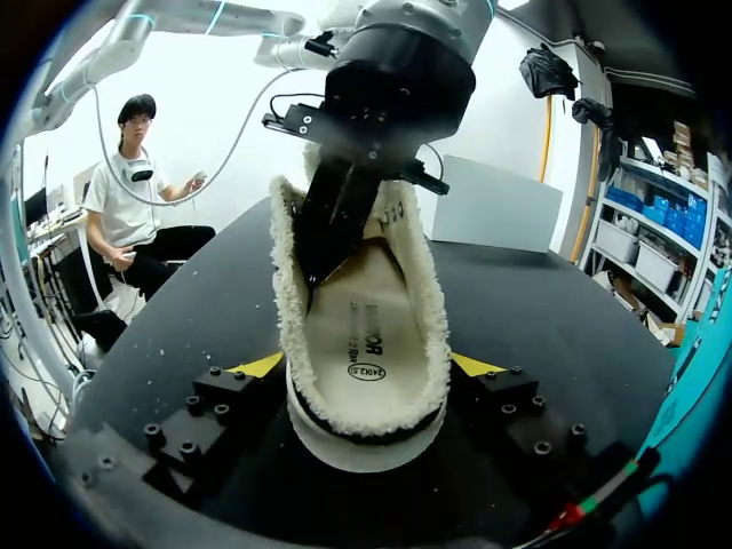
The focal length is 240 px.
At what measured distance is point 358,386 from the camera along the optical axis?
0.317 ft

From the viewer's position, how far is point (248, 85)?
3.208 feet

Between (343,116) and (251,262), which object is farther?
(251,262)

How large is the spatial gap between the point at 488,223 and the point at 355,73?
0.362 metres

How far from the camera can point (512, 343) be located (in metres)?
0.168

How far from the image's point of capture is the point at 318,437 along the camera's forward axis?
0.070 m

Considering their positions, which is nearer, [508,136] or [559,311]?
[559,311]

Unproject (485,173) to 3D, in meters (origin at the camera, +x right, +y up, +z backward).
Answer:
(0.189, 0.159, -0.330)

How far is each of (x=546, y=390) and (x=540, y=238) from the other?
1.272 feet

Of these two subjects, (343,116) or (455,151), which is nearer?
(343,116)

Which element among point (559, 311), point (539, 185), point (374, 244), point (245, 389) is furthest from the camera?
point (539, 185)

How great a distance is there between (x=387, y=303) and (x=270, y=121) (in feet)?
0.466

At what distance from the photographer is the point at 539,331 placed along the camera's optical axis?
0.601 ft

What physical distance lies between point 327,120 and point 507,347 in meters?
0.208

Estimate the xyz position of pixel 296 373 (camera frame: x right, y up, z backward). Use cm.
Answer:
(-2.6, -3.7, -8.1)

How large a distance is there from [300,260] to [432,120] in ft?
0.383

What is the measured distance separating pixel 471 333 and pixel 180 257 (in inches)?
51.90

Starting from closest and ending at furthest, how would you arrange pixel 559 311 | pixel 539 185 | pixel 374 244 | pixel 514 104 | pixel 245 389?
pixel 245 389
pixel 374 244
pixel 559 311
pixel 539 185
pixel 514 104

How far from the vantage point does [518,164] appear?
1.384 metres

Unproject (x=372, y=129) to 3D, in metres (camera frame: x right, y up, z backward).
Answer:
(0.002, 0.078, -0.116)

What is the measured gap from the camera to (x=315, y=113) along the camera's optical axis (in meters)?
0.118

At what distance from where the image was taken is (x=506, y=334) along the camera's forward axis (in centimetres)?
18.0

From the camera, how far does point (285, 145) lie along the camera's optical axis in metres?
1.240
